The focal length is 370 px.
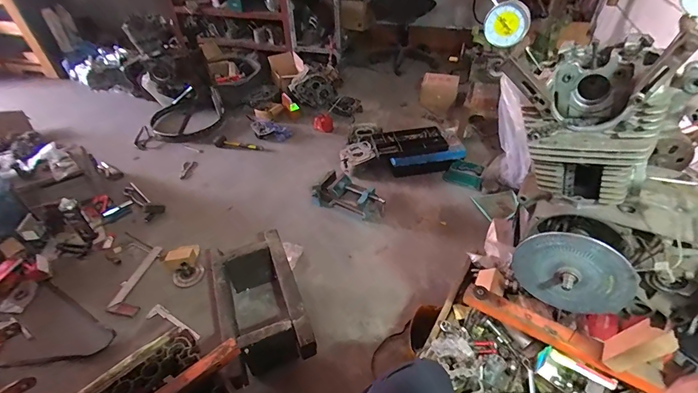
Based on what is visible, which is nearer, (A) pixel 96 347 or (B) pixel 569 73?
(B) pixel 569 73

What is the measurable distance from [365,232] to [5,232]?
4.939 feet

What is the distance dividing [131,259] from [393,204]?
119.2cm

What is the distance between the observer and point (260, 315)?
1.36 metres

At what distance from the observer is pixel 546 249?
528 millimetres

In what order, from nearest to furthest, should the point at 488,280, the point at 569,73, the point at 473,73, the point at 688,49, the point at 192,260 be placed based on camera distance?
the point at 688,49 → the point at 569,73 → the point at 488,280 → the point at 192,260 → the point at 473,73

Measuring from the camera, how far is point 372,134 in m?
2.09

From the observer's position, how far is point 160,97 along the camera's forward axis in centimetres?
255.6

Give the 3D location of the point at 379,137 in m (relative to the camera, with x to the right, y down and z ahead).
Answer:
(0.170, -0.333, 2.061)

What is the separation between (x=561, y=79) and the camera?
488 mm

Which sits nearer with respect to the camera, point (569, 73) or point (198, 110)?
point (569, 73)

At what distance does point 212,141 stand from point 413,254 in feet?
4.73

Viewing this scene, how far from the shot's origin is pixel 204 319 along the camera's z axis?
1.36m

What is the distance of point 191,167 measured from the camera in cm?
209.9

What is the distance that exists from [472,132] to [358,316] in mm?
1366

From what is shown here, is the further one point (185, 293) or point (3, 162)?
point (3, 162)

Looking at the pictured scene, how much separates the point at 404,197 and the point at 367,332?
30.14 inches

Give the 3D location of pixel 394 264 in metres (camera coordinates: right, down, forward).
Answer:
(0.190, 0.284, 1.524)

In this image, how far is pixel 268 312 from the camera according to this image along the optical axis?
4.464 ft

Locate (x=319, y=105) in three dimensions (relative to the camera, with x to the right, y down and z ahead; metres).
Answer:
(-0.215, -0.666, 2.700)

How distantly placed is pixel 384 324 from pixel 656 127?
1.07 m

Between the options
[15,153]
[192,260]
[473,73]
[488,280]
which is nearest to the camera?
[488,280]

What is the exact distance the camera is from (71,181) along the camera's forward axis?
5.905ft
